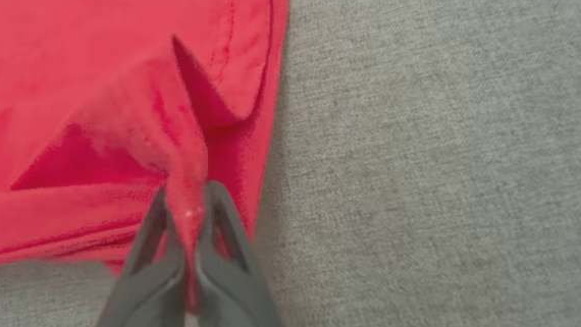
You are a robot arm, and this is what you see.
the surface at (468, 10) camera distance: 16 cm
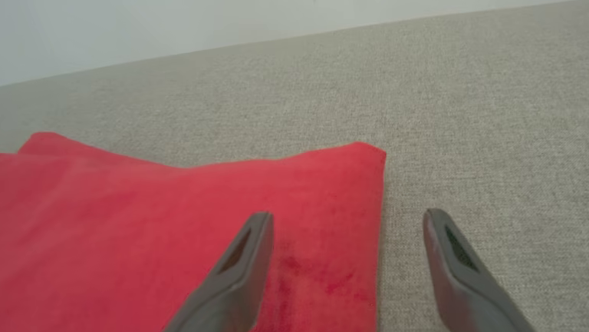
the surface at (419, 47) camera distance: 28 cm
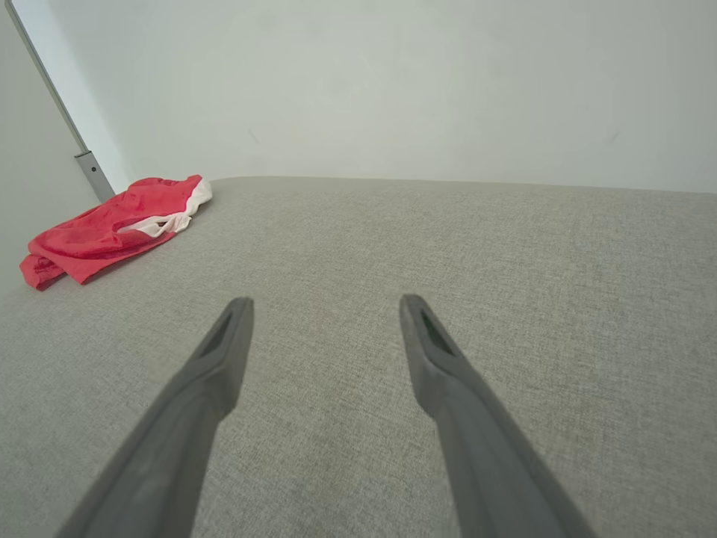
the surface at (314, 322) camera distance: 22 cm
